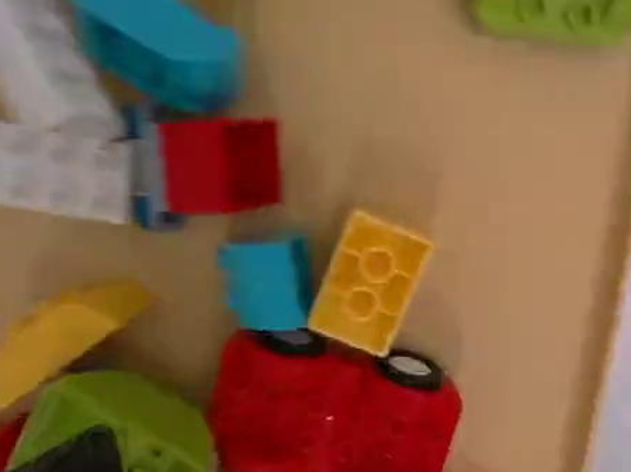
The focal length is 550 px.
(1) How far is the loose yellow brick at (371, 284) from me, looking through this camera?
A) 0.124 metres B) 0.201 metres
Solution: B
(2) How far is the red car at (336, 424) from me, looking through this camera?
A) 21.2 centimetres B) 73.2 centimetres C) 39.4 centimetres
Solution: A
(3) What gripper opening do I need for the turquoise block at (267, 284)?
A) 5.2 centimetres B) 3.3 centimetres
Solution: B
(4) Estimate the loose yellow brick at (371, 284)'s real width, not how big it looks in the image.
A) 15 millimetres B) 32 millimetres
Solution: B
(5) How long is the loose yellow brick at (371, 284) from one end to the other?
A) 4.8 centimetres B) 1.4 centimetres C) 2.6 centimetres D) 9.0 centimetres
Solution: A
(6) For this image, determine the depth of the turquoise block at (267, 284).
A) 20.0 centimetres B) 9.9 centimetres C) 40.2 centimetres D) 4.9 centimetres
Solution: A
